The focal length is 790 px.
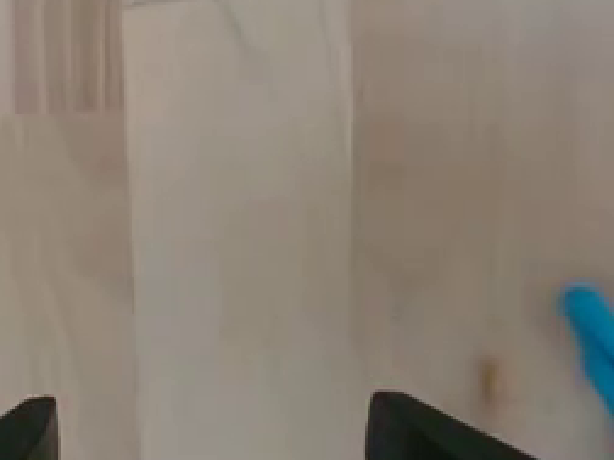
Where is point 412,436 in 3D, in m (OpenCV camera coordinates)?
(0.012, 0.024, 0.094)

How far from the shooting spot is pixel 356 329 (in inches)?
6.36

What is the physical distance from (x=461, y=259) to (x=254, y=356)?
0.045 meters

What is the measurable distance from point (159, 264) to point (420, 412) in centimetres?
8.0

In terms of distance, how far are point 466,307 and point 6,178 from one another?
0.102m

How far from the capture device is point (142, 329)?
16.9 centimetres

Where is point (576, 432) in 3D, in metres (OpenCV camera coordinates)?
(0.048, 0.038, 0.156)

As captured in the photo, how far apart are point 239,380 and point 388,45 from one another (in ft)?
0.238

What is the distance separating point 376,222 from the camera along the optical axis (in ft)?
0.521

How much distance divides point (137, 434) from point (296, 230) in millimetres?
59

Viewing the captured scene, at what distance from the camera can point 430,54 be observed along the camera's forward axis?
155mm

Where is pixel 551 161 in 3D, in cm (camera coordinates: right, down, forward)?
(4.2, -1.2, 15.3)

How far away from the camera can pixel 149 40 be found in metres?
0.163

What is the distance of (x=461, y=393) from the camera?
159 millimetres

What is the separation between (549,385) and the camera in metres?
0.156

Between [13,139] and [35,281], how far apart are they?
1.27 inches

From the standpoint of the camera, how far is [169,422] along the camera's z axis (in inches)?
6.70

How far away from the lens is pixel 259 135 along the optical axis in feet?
0.529
